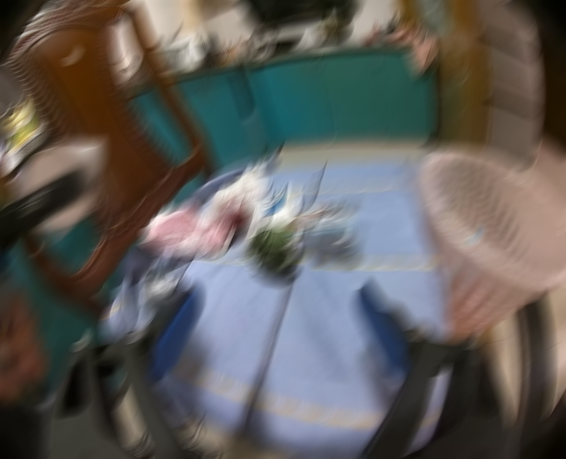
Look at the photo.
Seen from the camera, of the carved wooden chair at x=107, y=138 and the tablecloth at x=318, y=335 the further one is the carved wooden chair.
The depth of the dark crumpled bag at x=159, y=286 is 22.0 cm.
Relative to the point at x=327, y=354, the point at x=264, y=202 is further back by 13.3 cm.
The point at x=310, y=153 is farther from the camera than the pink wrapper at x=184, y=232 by 125.7 cm.
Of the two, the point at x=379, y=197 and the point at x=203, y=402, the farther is the point at x=379, y=197.
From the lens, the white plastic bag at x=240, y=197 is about 28.7 cm away.
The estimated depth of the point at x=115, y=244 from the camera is 24.8 cm.
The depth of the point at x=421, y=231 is 22.4 cm.
